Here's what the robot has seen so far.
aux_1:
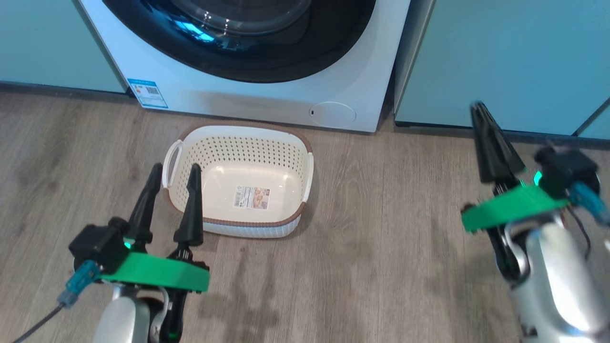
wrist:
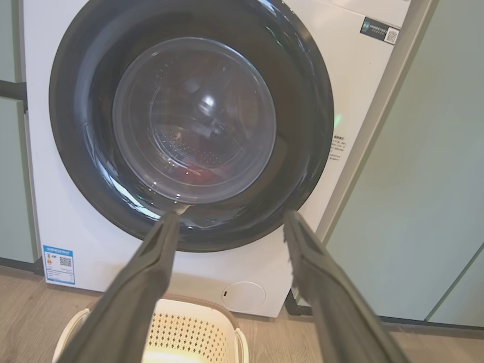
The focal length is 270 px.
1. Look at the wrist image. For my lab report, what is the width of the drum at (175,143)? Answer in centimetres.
It's about 30.8 cm across.
